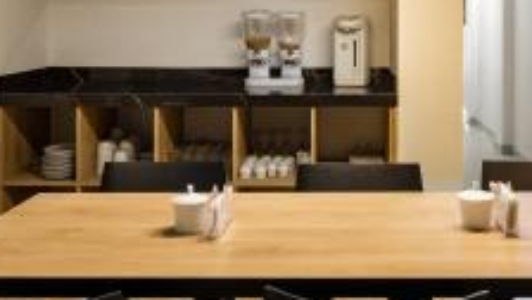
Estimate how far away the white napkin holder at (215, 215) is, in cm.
194.4
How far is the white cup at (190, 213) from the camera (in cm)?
197.3
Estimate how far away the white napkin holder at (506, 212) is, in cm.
199.0
